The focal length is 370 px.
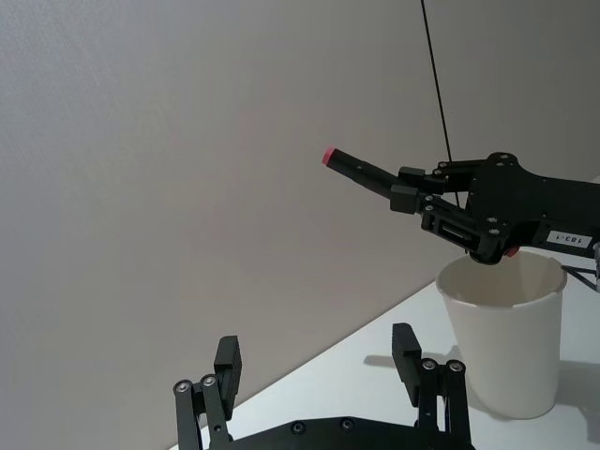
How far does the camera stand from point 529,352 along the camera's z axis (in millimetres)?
255

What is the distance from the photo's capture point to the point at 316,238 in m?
0.406

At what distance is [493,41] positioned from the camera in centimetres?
49.6

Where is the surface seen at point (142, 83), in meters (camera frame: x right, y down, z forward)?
(-0.134, -0.115, 0.310)

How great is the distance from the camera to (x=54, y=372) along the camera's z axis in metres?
0.301

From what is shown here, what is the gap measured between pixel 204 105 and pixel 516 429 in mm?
367

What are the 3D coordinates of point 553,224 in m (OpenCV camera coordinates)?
(0.139, 0.003, 0.202)

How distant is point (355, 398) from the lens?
351 millimetres

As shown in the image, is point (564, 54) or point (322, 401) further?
point (564, 54)

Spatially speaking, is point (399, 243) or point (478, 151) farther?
point (478, 151)

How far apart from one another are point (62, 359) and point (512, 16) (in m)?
0.660

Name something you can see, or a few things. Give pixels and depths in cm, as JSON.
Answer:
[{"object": "pen holder", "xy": [505, 347], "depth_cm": 25.4}, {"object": "white table", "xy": [348, 374], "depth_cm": 38.3}, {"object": "black pen", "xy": [362, 171], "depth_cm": 25.0}]

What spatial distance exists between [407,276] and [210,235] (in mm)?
262

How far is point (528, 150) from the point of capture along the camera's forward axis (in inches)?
22.11

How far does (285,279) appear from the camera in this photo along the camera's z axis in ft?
1.292

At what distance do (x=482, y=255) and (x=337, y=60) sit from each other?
0.270 m

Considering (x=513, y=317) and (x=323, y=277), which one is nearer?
(x=513, y=317)

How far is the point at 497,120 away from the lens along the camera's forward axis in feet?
1.709
